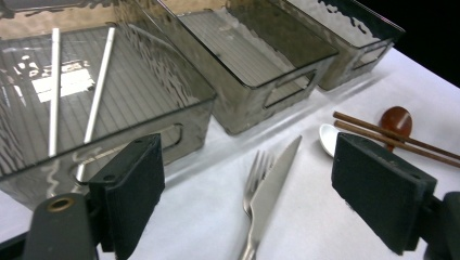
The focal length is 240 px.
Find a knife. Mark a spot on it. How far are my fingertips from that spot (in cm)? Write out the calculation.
Where the fingertips would meet: pixel (249, 145), depth ≈ 11.4 cm
Knife: pixel (263, 203), depth ≈ 21.0 cm
Forward = object depth - fingertip depth = 21.0 - 11.4 = 9.6 cm
Right of the fingertips ≈ 2.0 cm
Down from the fingertips ≈ 5.8 cm
Straight-line distance = √(forward² + right² + down²) = √(9.6² + 2.0² + 5.8²) = 11.4 cm
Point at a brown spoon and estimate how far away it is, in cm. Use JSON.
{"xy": [396, 118], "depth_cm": 31.8}
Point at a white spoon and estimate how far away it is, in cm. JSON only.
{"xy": [330, 132], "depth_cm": 27.9}
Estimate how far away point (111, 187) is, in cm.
6.2
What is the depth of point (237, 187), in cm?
23.3
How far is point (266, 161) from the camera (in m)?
0.254
